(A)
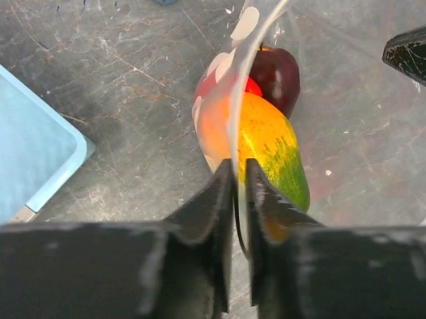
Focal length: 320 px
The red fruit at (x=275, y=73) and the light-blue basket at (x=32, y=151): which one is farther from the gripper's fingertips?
light-blue basket
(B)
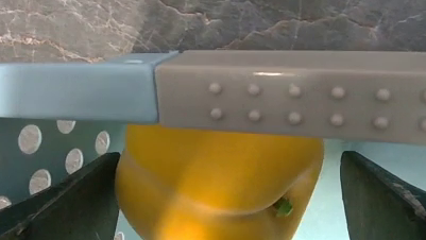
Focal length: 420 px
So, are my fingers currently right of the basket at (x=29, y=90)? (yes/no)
Yes
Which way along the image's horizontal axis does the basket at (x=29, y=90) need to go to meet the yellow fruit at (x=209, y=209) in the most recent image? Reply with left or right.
right
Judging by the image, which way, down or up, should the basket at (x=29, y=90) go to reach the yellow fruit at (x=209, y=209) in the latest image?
down
